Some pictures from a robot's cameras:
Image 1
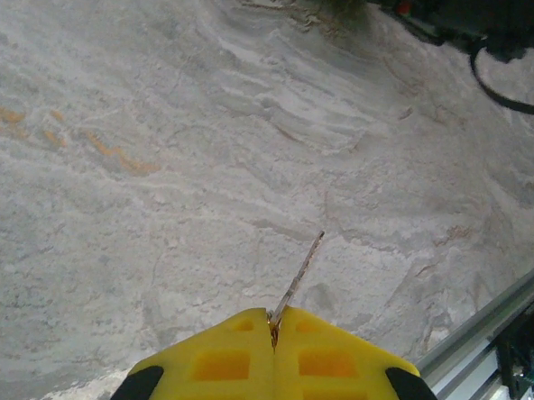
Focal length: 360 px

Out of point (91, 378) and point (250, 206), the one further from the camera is point (250, 206).
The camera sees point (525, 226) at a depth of 447 mm.
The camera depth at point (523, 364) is 378 mm.
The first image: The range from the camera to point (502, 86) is 435 mm.
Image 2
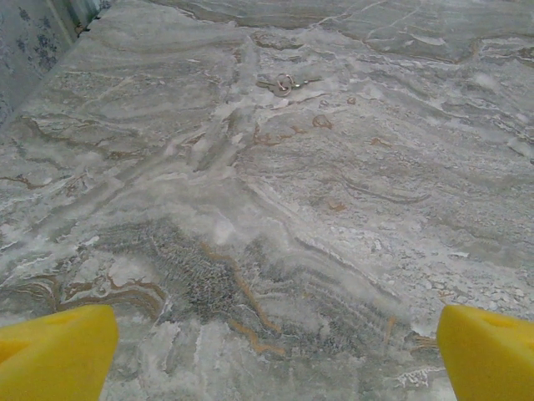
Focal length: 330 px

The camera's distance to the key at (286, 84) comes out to 264 mm.
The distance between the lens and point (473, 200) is 188 mm.
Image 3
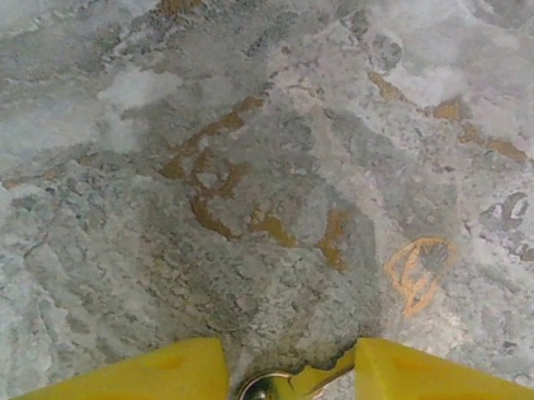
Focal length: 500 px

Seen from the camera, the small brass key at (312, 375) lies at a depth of 99 mm.
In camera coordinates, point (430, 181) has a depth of 91 mm.
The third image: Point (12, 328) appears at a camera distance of 86 mm.
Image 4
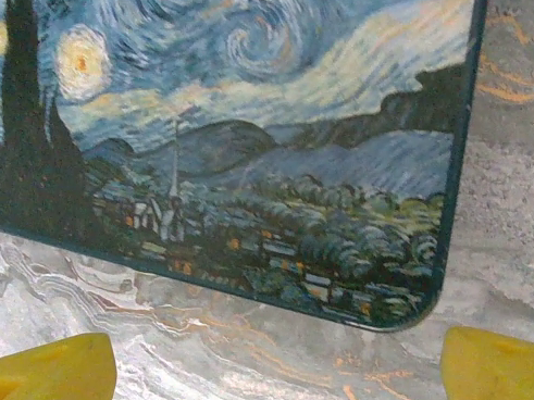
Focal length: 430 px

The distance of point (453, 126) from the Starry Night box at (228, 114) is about 56 mm.
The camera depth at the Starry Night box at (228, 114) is 113 mm.
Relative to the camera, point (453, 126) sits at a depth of 92 mm.
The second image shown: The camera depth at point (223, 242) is 178 mm.
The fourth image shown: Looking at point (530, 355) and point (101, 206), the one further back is point (101, 206).
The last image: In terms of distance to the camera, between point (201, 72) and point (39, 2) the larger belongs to point (39, 2).
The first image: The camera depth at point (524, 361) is 382 mm.
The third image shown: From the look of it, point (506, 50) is 87 mm from the camera.
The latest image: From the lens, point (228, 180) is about 115 mm away.
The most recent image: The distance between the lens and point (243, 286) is 116 mm.
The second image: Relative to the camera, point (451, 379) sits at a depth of 88 mm.
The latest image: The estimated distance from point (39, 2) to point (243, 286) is 114 mm.
